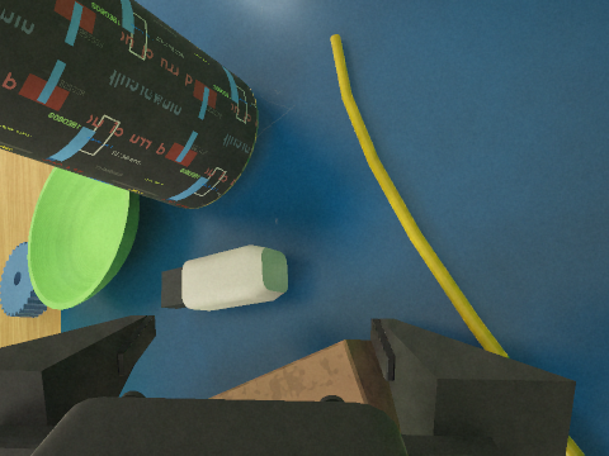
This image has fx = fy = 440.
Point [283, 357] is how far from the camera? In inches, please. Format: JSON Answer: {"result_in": 6.3}
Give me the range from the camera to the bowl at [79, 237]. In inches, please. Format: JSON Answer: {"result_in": 9.6}
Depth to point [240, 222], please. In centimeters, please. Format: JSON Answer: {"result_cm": 18.6}
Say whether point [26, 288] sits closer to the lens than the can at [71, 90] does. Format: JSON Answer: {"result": false}
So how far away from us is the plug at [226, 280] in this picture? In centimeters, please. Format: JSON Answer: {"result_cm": 15.6}
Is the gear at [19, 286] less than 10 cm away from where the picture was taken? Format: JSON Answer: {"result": false}
